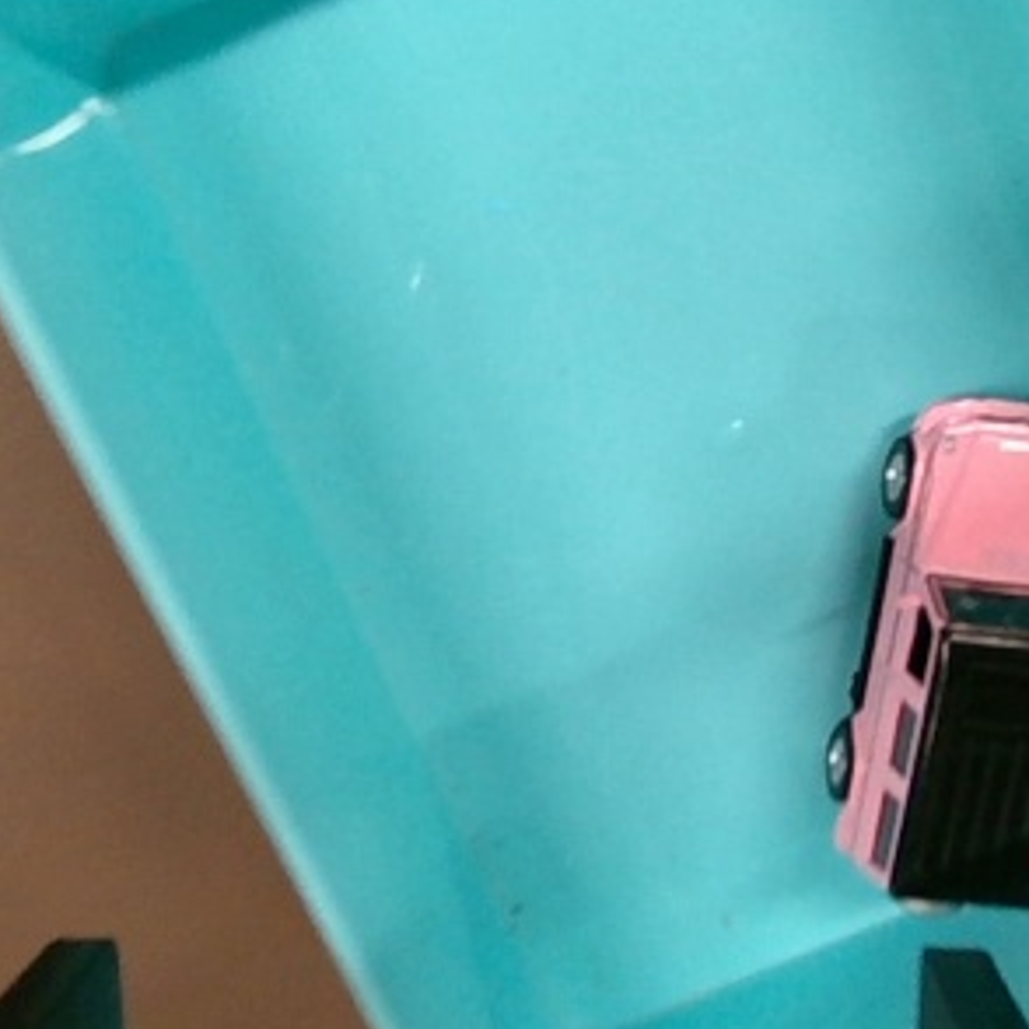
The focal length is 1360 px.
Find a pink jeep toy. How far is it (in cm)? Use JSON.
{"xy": [953, 757], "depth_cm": 27.4}
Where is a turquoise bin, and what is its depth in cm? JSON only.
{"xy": [495, 131], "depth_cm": 29.9}
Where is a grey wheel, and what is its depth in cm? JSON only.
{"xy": [838, 743], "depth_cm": 32.9}
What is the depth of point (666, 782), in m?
0.34
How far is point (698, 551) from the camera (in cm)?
32.3
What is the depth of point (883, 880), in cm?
28.6
